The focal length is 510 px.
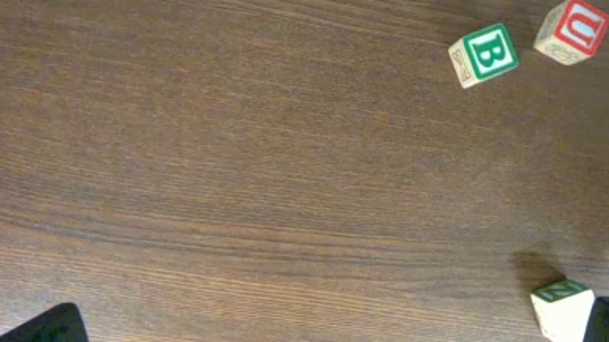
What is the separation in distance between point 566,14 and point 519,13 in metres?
0.037

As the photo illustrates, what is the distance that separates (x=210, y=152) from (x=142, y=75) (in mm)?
68

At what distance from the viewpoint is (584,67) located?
338 millimetres

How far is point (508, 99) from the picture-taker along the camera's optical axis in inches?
13.34

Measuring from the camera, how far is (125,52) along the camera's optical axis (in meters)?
0.342

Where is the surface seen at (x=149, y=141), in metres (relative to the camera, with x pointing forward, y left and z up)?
(0.341, 0.102, 0.020)

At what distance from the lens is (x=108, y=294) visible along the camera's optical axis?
13.43 inches

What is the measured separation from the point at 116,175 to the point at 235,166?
0.077 m

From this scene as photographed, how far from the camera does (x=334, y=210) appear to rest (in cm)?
34.0

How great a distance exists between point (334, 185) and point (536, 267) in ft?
0.489

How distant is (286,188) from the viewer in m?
0.340

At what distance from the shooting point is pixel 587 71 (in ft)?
1.109

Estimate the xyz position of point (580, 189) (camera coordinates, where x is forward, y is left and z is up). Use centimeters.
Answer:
(33.8, -19.1, -1.3)

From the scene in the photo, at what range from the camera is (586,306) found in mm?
309

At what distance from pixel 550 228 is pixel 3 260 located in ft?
1.190

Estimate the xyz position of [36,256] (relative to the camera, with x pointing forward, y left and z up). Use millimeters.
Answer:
(342, 172, -55)

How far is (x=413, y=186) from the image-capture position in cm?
34.0

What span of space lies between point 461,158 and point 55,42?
28.2 centimetres
